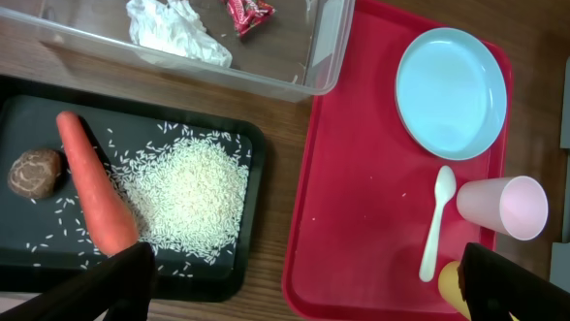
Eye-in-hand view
Relative to my fingers, the white spoon seen at (x=447, y=181) is on my right.
The TCP must translate sideways to align with the carrot seen at (x=110, y=223), by 0.187 m to the left.
Along the tool axis, the carrot seen at (x=110, y=223) sits beyond the tool tip by 0.160 m.
The side of the gripper that the black tray seen at (x=33, y=101) is on is the left.
The gripper's remaining advance to be level with the white spoon seen at (x=447, y=181) is 0.301 m.
The approach depth from the fingertips to the black tray seen at (x=33, y=101) is about 0.229 m.
